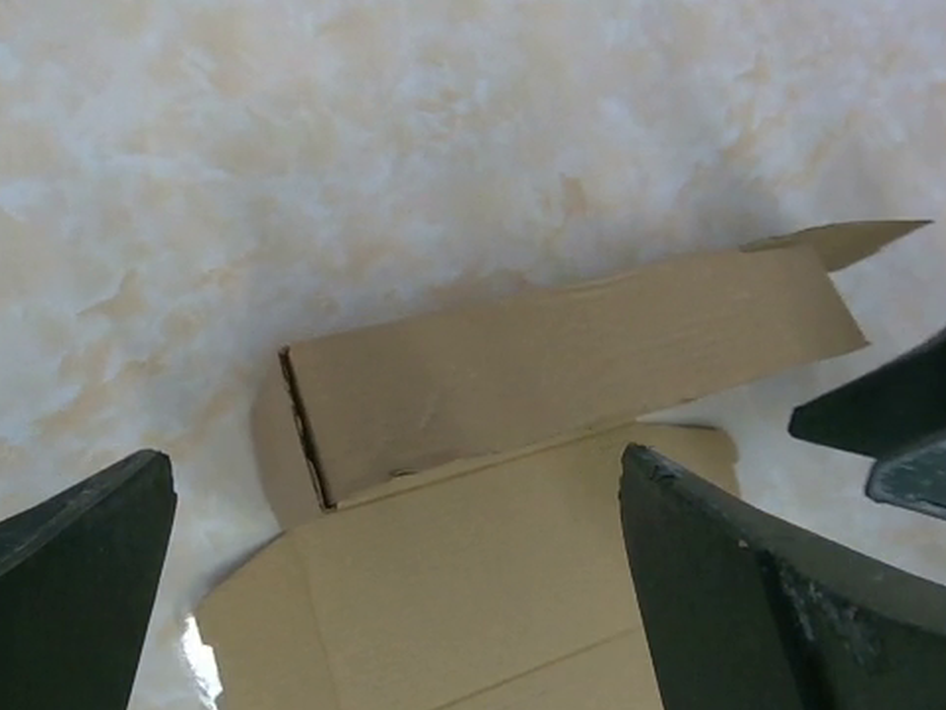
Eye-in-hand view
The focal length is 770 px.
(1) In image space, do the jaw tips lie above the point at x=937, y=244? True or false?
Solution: false
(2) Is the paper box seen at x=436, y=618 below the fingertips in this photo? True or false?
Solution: true
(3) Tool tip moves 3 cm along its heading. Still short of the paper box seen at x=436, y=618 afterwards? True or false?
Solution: true
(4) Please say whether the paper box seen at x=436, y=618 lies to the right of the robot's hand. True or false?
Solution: true
